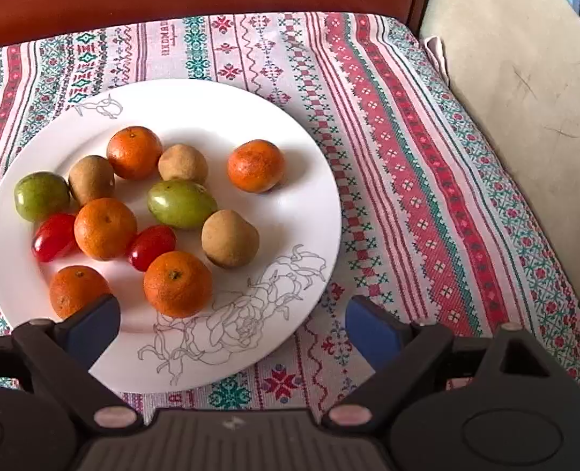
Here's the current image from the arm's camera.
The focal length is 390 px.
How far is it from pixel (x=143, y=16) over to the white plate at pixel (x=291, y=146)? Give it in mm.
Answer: 198
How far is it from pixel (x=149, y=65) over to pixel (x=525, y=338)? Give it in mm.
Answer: 307
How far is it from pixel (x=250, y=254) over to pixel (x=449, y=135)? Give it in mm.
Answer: 177
